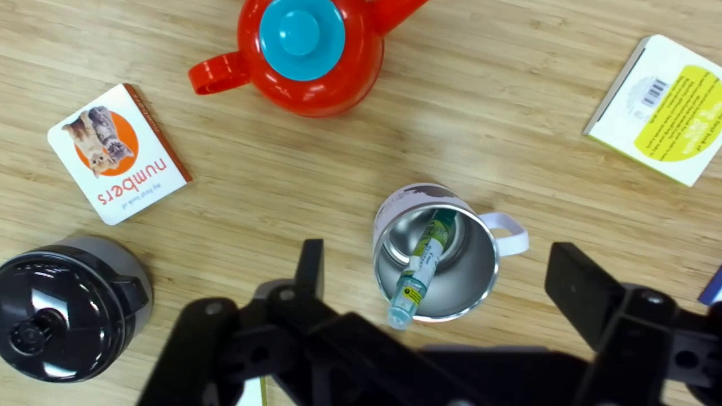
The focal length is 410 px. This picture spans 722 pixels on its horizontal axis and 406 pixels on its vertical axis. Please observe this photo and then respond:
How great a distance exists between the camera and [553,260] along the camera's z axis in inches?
6.23

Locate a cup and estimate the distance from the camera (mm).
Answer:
(466, 281), 325 mm

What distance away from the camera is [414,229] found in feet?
1.26

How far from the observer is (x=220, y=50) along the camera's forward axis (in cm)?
35.8

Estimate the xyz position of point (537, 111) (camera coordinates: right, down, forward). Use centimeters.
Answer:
(15.3, -8.1, 36.0)

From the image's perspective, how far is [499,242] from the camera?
0.972 feet

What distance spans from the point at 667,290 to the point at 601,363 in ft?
1.29

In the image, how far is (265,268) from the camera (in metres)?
0.40

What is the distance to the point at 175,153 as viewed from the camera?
1.243ft

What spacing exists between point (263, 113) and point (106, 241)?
193mm

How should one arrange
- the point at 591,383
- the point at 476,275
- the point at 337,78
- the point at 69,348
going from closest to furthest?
1. the point at 591,383
2. the point at 337,78
3. the point at 476,275
4. the point at 69,348

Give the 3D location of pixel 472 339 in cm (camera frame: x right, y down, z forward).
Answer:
(11.0, 13.2, 40.7)

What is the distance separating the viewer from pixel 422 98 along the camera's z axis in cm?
36.1

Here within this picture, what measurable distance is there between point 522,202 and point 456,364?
0.32 meters

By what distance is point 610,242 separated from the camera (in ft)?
1.25

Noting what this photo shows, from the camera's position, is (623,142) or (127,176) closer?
(623,142)

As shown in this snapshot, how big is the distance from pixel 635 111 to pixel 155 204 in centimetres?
43.2

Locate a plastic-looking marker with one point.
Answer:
[422,263]

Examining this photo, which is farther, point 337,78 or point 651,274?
point 651,274
